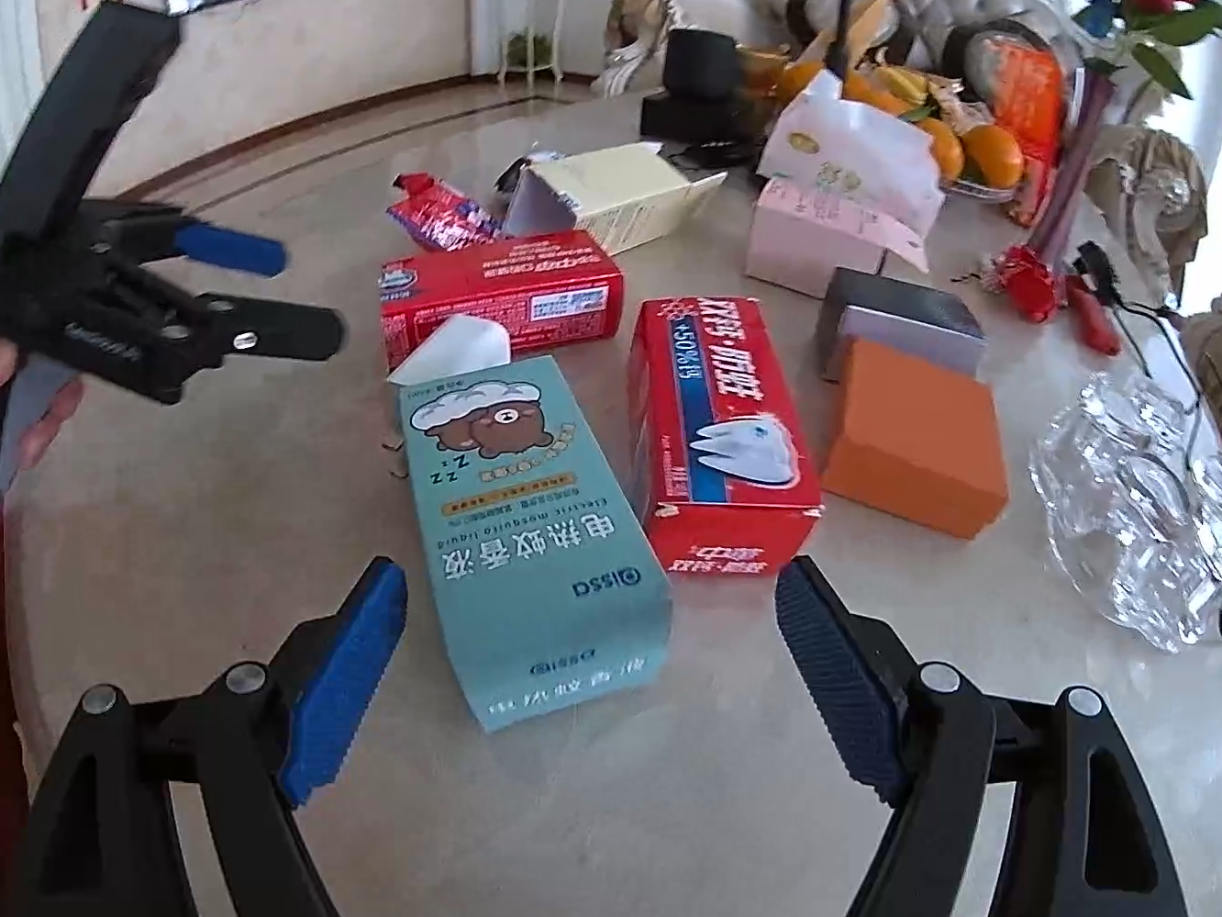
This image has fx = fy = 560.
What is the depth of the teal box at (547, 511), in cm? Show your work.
Actual size ≈ 4.7 cm
Edges: (423, 550), (621, 489)
Size in pixels = √((621 - 423)² + (550 - 489)²) = 207 px
Distance from the camera = focal length × actual size / size in pixels = 560 × 4.7 / 207 = 12.7 cm
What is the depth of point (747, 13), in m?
1.48
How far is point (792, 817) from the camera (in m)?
0.11
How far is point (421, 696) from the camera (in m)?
0.13
